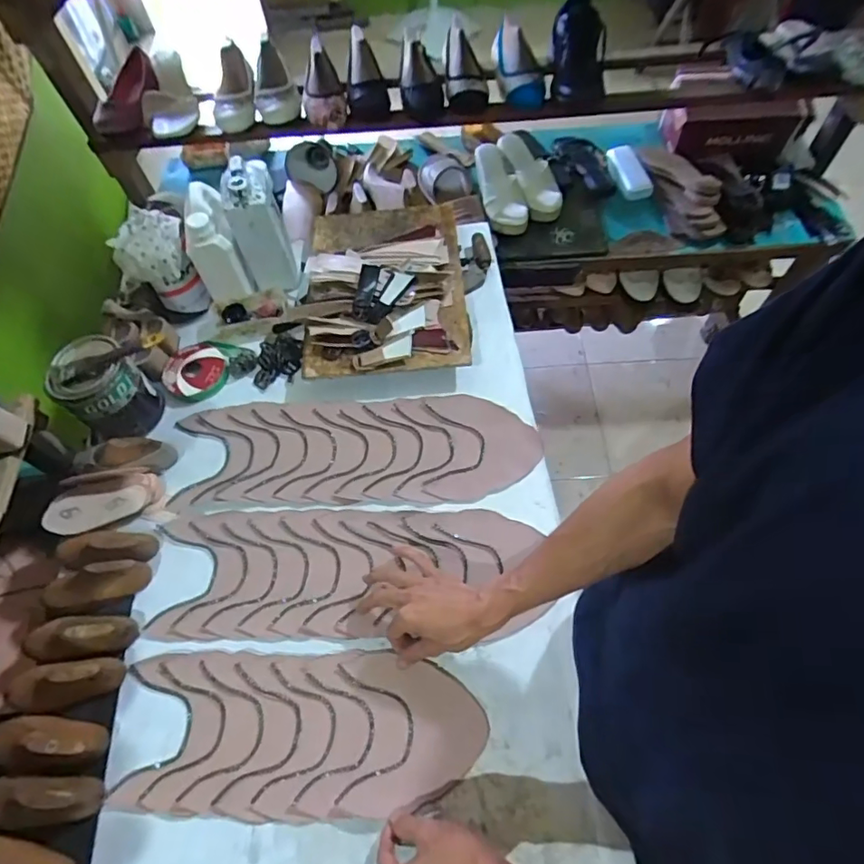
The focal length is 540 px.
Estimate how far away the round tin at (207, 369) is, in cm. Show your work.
Edge pixels: (162, 383), (242, 349)
Real size parallel to the image plane ≈ 14.0 cm
Apparent size = √((242 − 162)² + (383 − 349)²) = 87 px
Depth = focal length × real size ÷ apparent size = 540 × 14.0 ÷ 87 = 86.9 cm
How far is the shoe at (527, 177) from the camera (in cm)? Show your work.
Edge pixels: (512, 132), (553, 221)
Real size parallel to the image plane ≈ 21.7 cm
Apparent size = √((553 − 512)² + (221 − 132)²) = 98 px
Depth = focal length × real size ÷ apparent size = 540 × 21.7 ÷ 98 = 119.6 cm
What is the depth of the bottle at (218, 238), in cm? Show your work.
Edge pixels: (191, 182), (236, 302)
Real size parallel to the image plane ≈ 21.1 cm
Apparent size = √((236 − 191)² + (302 − 182)²) = 128 px
Depth = focal length × real size ÷ apparent size = 540 × 21.1 ÷ 128 = 89.0 cm
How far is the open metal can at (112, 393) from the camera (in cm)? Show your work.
Edge pixels: (62, 347), (151, 431)
Real size parallel to the image plane ≈ 17.8 cm
Apparent size = √((151 − 62)² + (431 − 347)²) = 122 px
Depth = focal length × real size ÷ apparent size = 540 × 17.8 ÷ 122 = 78.8 cm
